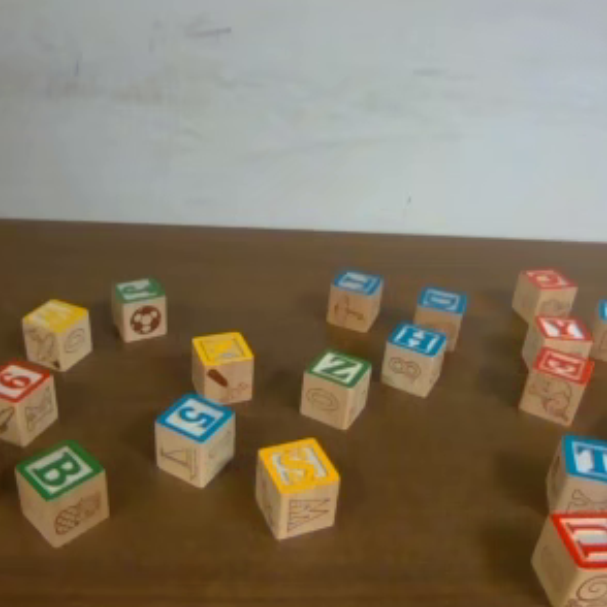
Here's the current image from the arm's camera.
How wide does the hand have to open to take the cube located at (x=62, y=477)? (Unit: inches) Probably around 1.7 inches.
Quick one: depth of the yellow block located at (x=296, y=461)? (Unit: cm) 31.2 centimetres from the camera.
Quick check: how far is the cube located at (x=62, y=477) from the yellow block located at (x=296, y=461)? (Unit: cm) About 10.6 centimetres, straight-line.
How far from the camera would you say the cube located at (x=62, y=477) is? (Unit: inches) The camera is 11.7 inches from the cube located at (x=62, y=477).
